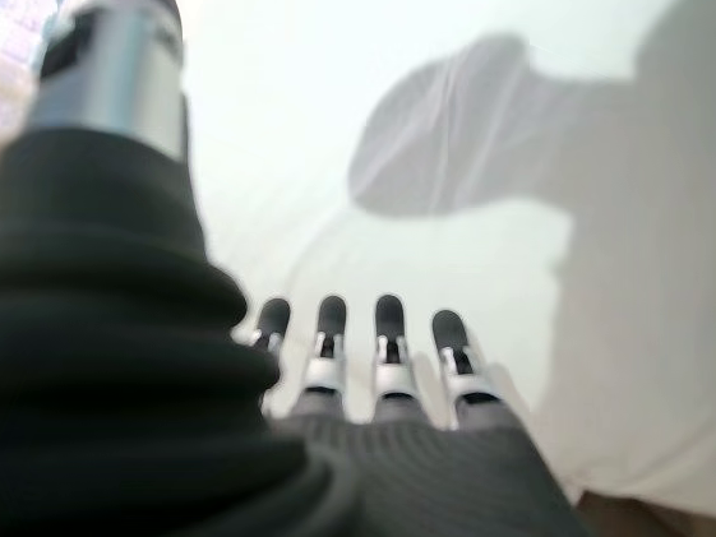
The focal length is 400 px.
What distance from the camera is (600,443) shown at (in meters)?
0.233

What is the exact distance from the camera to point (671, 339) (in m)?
0.194

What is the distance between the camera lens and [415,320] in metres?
0.265

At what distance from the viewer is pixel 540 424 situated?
0.238m

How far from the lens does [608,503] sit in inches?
11.17

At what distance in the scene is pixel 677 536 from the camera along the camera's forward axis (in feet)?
0.867

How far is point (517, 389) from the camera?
23.5 cm

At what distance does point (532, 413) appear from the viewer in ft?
0.778

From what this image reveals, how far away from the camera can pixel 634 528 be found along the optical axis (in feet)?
0.905

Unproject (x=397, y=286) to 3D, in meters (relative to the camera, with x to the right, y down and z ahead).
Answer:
(0.027, 0.012, 0.275)
